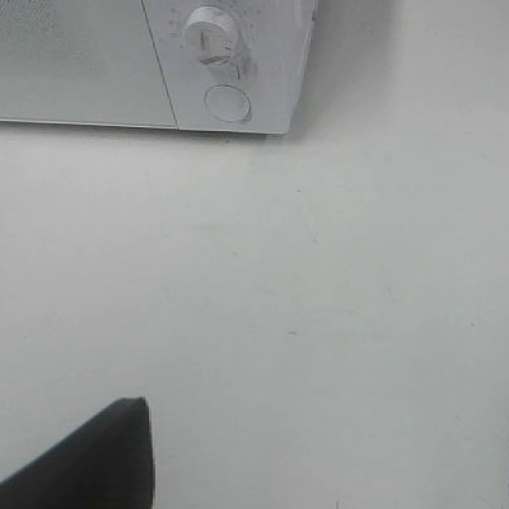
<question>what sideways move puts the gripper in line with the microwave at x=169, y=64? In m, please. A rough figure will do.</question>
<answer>0.11 left</answer>
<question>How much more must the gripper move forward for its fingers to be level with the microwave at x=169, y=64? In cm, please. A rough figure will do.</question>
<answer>40</answer>
